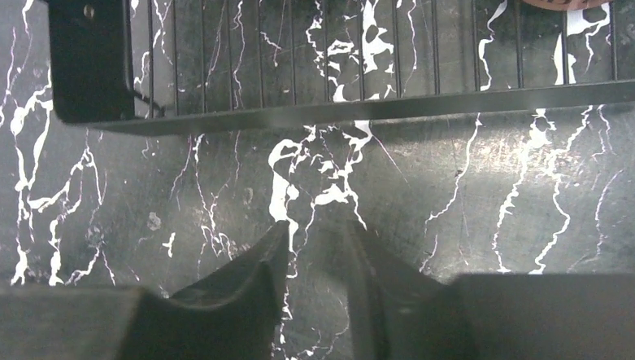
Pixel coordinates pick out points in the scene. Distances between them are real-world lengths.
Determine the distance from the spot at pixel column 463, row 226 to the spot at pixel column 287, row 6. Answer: ~16.0 cm.
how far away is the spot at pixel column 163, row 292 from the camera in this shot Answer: ~23.4 cm.
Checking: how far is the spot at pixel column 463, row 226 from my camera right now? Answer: ~18.4 cm.
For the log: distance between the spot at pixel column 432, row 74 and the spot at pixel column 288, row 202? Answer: ~10.7 cm.
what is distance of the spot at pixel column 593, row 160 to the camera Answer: ~16.7 cm.
